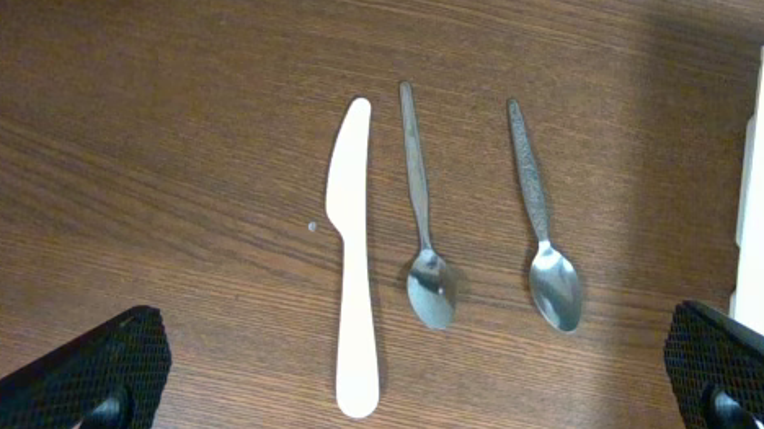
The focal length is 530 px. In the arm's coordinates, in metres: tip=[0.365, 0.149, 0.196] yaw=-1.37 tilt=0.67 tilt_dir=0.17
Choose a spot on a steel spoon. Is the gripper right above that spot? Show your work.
Steel spoon: pixel (555, 284)
Going straight down, the gripper lands at: (410, 284)
Offset right in the picture ≈ 0.082 m
Offset up in the picture ≈ 0.000 m
Picture right, in the arm's axes = (cos(yaw), sin(yaw)) = (cos(-1.37), sin(-1.37)) = (0.199, -0.980)
Picture up, in the arm's axes = (-sin(yaw), cos(yaw)) = (0.980, 0.199)
Move = offset right × picture right + offset up × picture up = 0.082 × (0.199, -0.980) + 0.000 × (0.980, 0.199) = (0.016, -0.080) m
Goal = tip + move = (0.365, 0.149) + (0.016, -0.080) = (0.381, 0.069) m
Distance to move = √(0.016² + (-0.080)²) = 0.082 m
Lined up (within 0.02 m)? 0.082 ≥ 0.02, so no
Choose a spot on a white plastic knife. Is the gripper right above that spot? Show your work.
White plastic knife: pixel (345, 188)
Going straight down, the gripper lands at: (410, 284)
Offset right in the picture ≈ -0.038 m
Offset up in the picture ≈ 0.053 m
Picture right, in the arm's axes = (cos(yaw), sin(yaw)) = (cos(-1.37), sin(-1.37)) = (0.199, -0.980)
Picture up, in the arm's axes = (-sin(yaw), cos(yaw)) = (0.980, 0.199)
Move = offset right × picture right + offset up × picture up = -0.038 × (0.199, -0.980) + 0.053 × (0.980, 0.199) = (0.044, 0.048) m
Goal = tip + move = (0.365, 0.149) + (0.044, 0.048) = (0.409, 0.197) m
Distance to move = √(0.044² + 0.048²) = 0.065 m
Lined up (within 0.02 m)? 0.065 ≥ 0.02, so no
